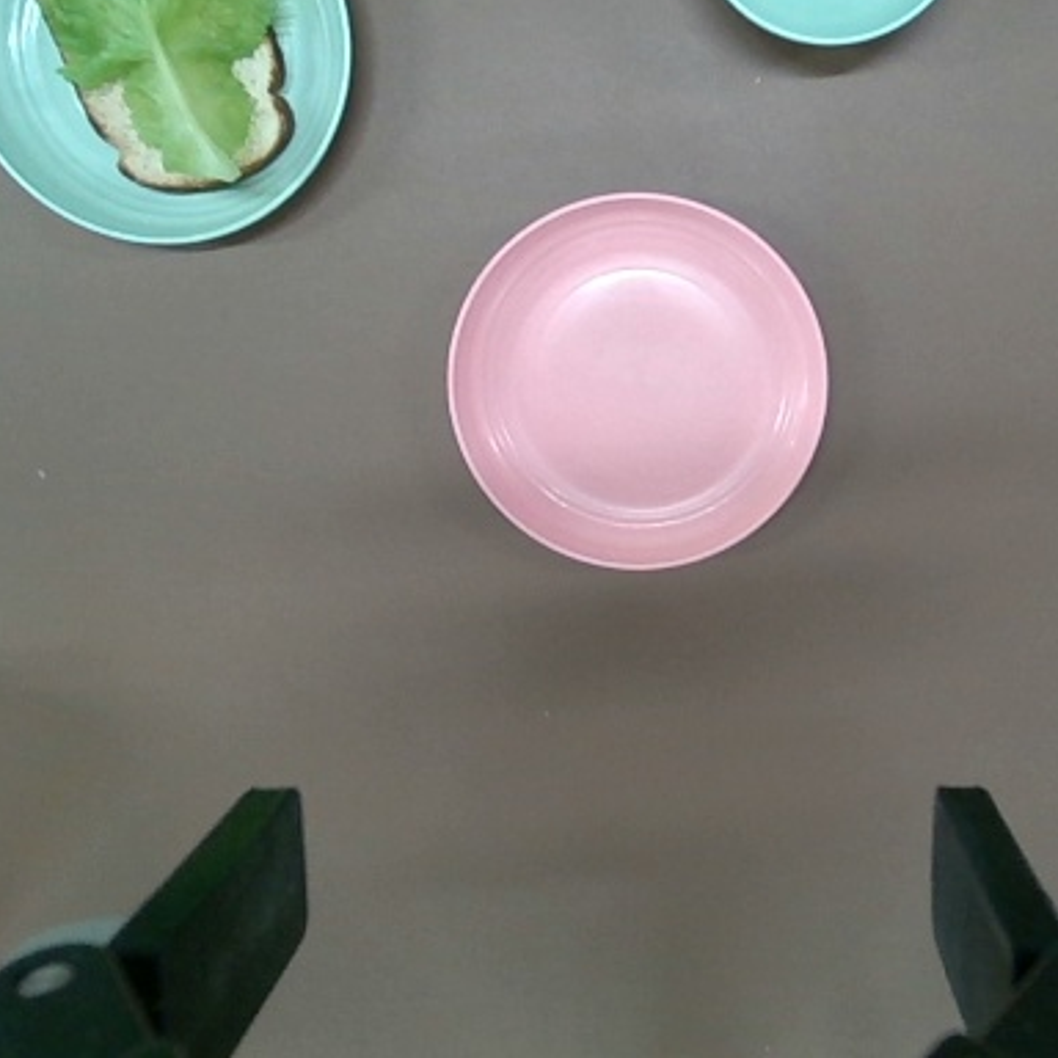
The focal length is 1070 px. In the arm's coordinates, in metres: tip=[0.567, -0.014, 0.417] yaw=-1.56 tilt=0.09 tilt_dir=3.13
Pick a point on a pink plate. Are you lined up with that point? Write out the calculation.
Pink plate: at (640, 356)
Going straight down, the gripper lands at: (671, 385)
Offset right in the image ≈ -0.016 m
Offset up in the image ≈ 0.016 m
Image right, in the arm's axes = (cos(yaw), sin(yaw)) = (cos(-1.56), sin(-1.56)) = (0.011, -1.000)
Image up, in the arm's axes = (-sin(yaw), cos(yaw)) = (1.000, 0.011)
Move = offset right × image right + offset up × image up = -0.016 × (0.011, -1.000) + 0.016 × (1.000, 0.011) = (0.016, 0.016) m
Goal = tip + move = (0.567, -0.014) + (0.016, 0.016) = (0.583, 0.002) m
Length of the move = √(0.016² + 0.016²) = 0.023 m
Lined up (within 0.02 m)? 0.023 ≥ 0.02, so no
